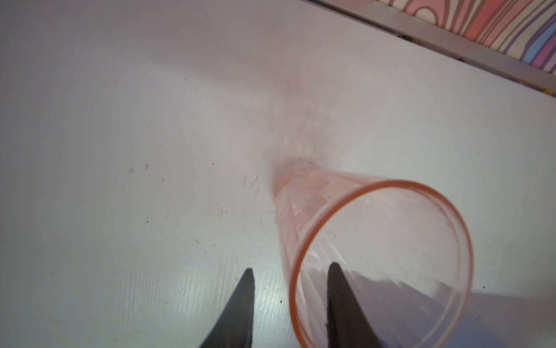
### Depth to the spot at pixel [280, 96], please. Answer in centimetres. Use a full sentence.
The depth of the spot at pixel [280, 96] is 20.3 cm.

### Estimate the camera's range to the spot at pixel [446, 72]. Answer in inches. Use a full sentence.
Looking through the camera, the spot at pixel [446, 72] is about 9.0 in away.

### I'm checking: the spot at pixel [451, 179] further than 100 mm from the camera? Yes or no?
yes

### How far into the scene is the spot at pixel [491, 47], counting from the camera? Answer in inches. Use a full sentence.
Seen from the camera, the spot at pixel [491, 47] lies at a depth of 9.9 in.

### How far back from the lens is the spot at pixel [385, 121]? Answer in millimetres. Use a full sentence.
Measured from the camera, the spot at pixel [385, 121] is 224 mm away.

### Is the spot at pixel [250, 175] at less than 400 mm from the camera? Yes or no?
yes

